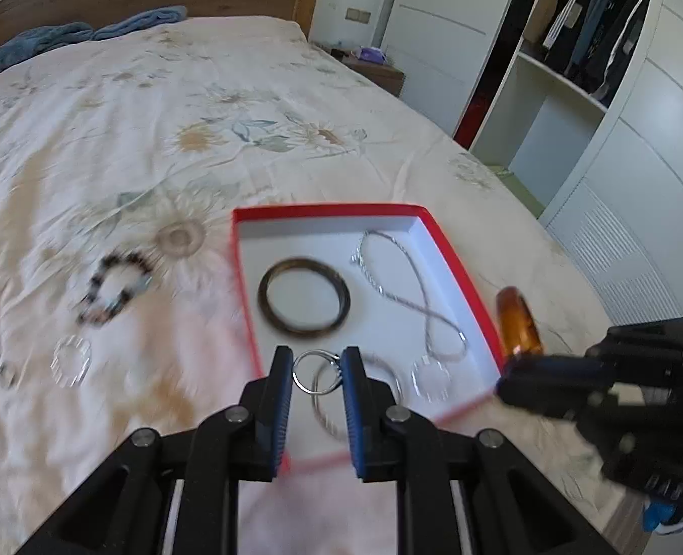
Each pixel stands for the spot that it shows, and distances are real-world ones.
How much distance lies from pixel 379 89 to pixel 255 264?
703 millimetres

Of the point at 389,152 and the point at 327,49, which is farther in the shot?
the point at 327,49

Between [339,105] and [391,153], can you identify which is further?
[339,105]

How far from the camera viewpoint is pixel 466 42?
3.529 ft

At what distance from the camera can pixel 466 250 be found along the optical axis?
35.0cm

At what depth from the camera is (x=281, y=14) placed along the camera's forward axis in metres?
1.17

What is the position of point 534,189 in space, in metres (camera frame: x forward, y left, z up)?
(1.550, -1.170, 0.522)

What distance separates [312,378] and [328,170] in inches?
10.38

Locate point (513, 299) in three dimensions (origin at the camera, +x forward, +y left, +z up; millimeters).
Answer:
(140, -87, -11)

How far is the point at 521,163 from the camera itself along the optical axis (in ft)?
5.17

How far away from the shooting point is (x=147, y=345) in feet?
0.64

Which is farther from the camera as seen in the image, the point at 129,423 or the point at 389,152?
the point at 389,152

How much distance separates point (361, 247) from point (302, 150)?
188 mm

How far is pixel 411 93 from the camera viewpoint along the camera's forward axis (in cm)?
151.5

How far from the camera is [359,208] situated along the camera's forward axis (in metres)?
0.30

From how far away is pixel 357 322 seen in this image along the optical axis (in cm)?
26.2

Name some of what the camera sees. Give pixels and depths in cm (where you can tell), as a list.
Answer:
- red box (454, 258): 29.7 cm
- silver chain (403, 283)
- dark beaded bracelet (116, 293)
- amber bangle (519, 323)
- small silver ring (315, 372)
- clear bracelet (431, 378)

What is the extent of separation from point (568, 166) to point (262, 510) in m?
1.90
